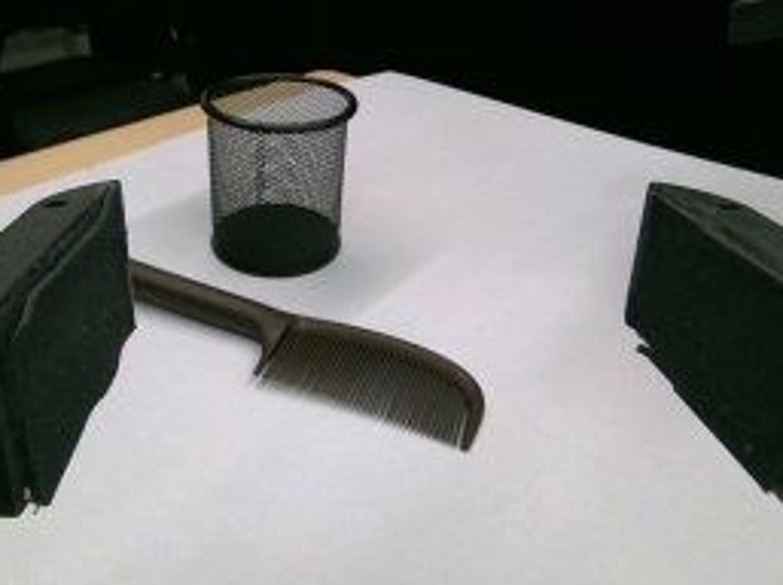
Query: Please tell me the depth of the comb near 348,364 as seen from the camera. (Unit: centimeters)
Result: 32.6 cm.
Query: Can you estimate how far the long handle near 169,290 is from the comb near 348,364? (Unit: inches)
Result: 4.2 in.
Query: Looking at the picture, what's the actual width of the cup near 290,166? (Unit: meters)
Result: 0.076 m.
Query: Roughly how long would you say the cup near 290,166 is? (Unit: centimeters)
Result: 12.7 cm.
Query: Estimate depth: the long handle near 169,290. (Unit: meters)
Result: 0.356 m.
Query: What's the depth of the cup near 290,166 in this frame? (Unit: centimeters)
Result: 36.5 cm.
